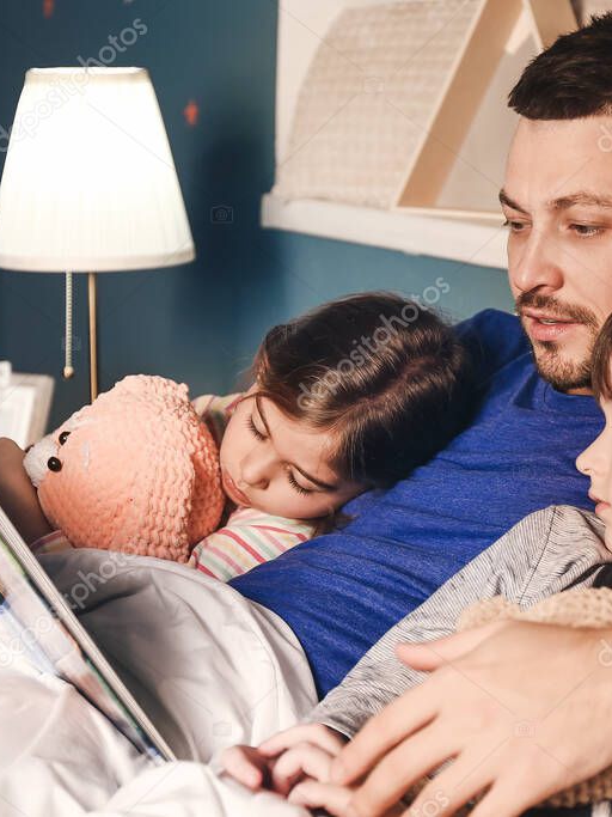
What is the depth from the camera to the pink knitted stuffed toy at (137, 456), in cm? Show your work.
Opposite edges: (23, 467), (220, 469)
Actual span across the view ≈ 22.4 cm
Span in the image = sqrt((220 - 23)^2 + (469 - 467)^2) = 197 px
Focal length ≈ 1320 px
Distance from the camera = focal length * actual span / span in the image = 1320 * 22.4 / 197 = 150.1 cm
